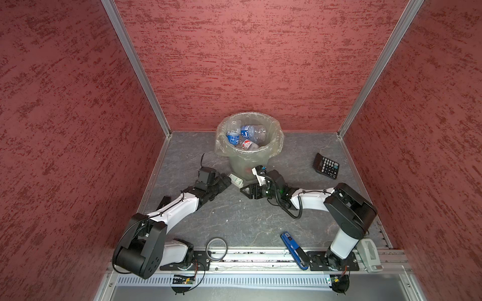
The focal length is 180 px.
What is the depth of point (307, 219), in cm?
87.4
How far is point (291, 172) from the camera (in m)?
1.052
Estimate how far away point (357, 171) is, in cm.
110.2
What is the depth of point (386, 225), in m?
0.879
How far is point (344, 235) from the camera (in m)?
0.554
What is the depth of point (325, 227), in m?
0.850
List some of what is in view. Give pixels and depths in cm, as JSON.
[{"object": "clear plastic bin liner", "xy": [272, 143], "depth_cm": 80.1}, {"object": "black calculator", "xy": [331, 168], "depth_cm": 103.9}]
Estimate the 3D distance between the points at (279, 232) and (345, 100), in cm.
83.7
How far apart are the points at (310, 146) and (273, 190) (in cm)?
57.1
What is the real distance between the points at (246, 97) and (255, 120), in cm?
19.4
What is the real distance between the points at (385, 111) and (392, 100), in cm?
6.1
